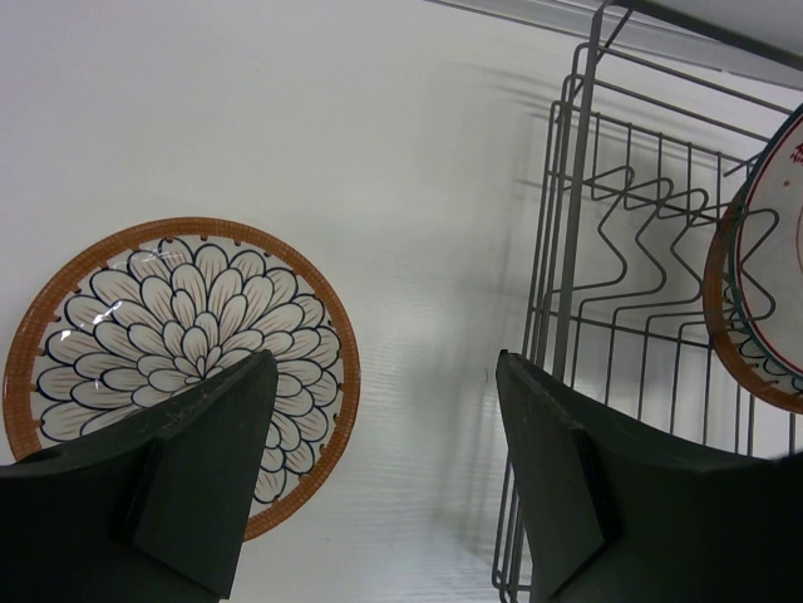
Tell me how far into the scene the flower-patterned plate at <171, 300> sits, measured from the camera.
12.9 inches.
the dish rack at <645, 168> less than 11 inches from the end effector fingertips
No.
Which way must you shift to be aligned with the flower-patterned plate at <171, 300>: left or right?
Left.
